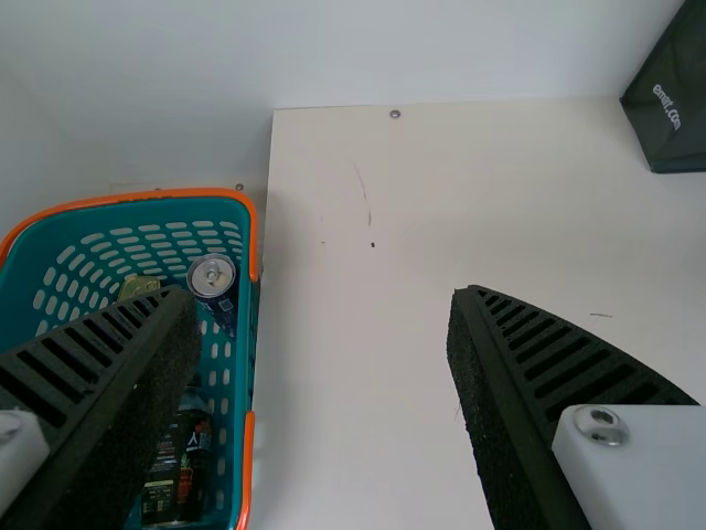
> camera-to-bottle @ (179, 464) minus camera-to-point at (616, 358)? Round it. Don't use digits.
fifteen inches
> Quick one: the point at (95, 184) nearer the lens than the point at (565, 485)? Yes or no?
no
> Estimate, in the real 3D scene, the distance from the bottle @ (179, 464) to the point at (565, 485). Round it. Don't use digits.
twenty inches
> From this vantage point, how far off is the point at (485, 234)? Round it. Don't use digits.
twenty inches
